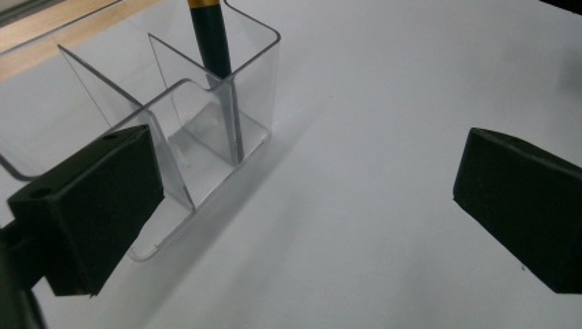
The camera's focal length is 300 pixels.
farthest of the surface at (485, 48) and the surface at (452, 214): the surface at (485, 48)
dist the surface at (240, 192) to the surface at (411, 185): 4.9 inches
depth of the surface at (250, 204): 7.8 inches
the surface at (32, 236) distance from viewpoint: 2.2 inches
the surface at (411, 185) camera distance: 8.6 inches
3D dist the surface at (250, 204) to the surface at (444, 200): 5.5 inches
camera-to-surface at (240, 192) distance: 8.0 inches
